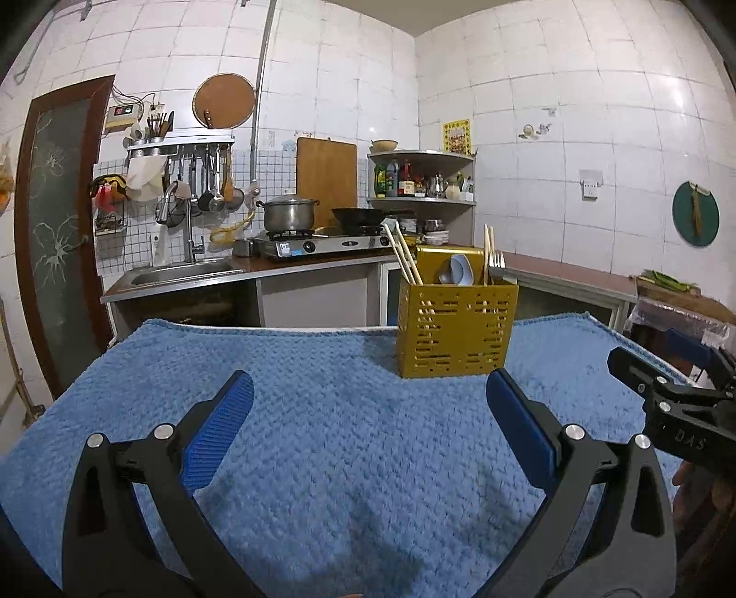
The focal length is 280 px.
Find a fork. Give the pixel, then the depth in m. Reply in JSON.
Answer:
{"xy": [496, 262], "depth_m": 0.389}

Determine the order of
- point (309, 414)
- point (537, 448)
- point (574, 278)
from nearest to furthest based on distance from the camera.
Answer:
1. point (537, 448)
2. point (309, 414)
3. point (574, 278)

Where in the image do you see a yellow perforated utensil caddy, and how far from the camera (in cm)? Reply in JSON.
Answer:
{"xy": [456, 331], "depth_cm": 35.2}

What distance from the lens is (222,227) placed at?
4.444 ft

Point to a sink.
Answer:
(184, 276)

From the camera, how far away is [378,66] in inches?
66.44

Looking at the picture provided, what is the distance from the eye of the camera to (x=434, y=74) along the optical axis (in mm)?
1784

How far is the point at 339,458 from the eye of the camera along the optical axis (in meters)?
0.229

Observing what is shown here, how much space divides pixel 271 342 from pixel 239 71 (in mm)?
1645

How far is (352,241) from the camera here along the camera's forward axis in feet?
4.306

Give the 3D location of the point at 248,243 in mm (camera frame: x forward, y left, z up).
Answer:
(1361, 615, 257)

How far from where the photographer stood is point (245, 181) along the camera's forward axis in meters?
1.375

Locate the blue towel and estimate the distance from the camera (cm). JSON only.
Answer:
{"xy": [322, 414], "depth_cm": 28.9}

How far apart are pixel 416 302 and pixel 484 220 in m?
1.709

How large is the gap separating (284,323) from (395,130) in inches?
65.83

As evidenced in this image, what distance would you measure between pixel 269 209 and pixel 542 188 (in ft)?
5.058

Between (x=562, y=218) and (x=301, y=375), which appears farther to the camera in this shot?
(x=562, y=218)

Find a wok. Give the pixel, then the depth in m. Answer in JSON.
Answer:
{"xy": [357, 214], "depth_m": 1.454}

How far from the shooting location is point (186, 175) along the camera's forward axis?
1.156 metres

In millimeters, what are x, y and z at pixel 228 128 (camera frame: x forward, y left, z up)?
(1224, 758, 897)

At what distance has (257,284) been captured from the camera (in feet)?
3.346

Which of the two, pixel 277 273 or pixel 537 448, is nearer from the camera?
pixel 537 448

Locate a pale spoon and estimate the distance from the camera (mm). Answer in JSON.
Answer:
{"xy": [460, 269], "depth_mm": 385}
